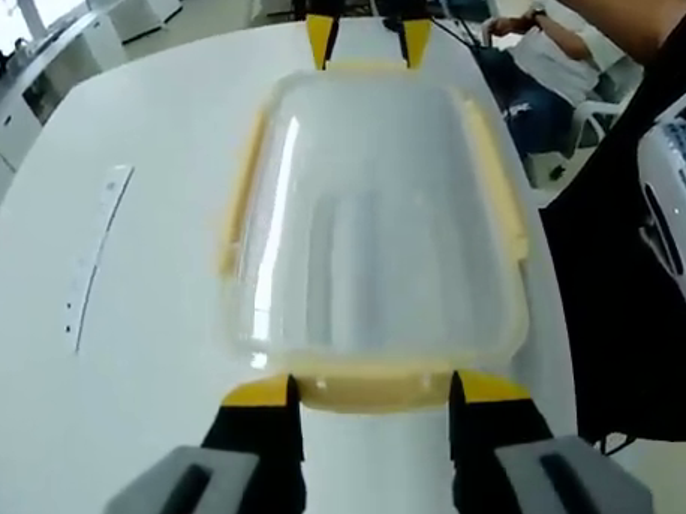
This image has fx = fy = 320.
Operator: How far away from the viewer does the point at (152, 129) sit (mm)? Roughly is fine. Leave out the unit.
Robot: 443
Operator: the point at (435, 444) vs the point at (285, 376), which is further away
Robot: point at (435, 444)
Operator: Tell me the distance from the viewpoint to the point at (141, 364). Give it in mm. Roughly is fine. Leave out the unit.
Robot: 276
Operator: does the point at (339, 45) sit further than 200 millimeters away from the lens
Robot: yes
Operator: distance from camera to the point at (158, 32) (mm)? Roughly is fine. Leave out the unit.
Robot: 2442
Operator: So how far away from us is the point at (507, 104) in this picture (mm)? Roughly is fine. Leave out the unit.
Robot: 757
